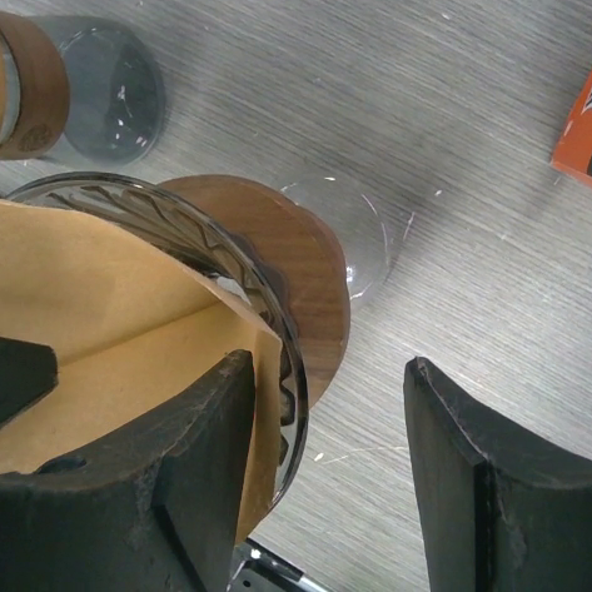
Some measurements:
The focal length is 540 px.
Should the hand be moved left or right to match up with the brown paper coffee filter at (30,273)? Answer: left
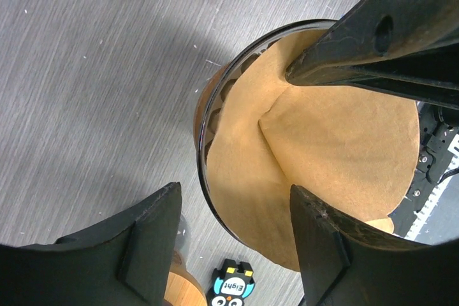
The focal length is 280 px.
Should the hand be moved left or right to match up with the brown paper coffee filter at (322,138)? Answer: right
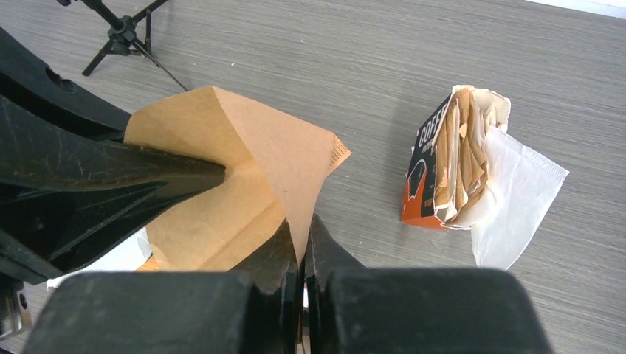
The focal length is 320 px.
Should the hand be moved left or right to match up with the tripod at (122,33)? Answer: left
